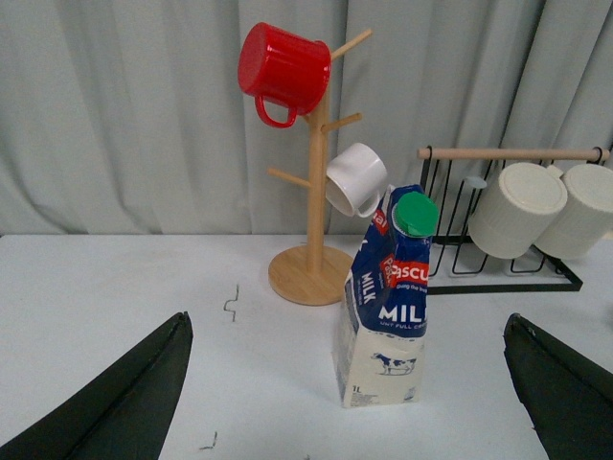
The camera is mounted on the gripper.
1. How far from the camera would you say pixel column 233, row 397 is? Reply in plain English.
Somewhere near 14.8 in.
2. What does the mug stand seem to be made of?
The mug stand seems to be made of light-coloured wood.
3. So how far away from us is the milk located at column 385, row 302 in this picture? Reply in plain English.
Roughly 11.3 in from the viewpoint.
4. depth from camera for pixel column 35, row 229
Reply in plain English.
Depth: 24.4 in.
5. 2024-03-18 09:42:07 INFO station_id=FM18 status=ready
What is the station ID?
FM18
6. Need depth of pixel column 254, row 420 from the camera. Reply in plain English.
I'd estimate 13.9 in.
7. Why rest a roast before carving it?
Resting lets the juices settle back into the meat, so less runs out when it is cut.
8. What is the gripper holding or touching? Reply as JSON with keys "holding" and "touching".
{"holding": null, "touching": null}
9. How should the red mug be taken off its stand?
Grip it firmly and slide it outward along its peg, keeping the stand steady so it doesn't tip.
